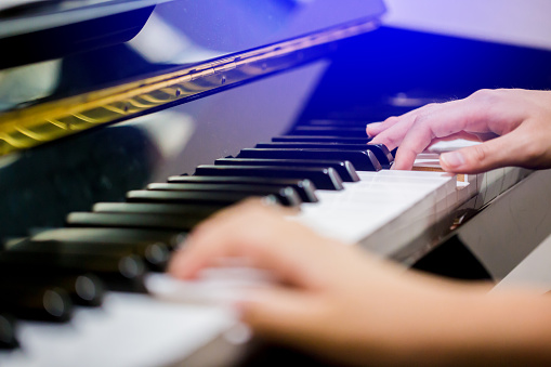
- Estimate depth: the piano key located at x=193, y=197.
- 52.0 centimeters.
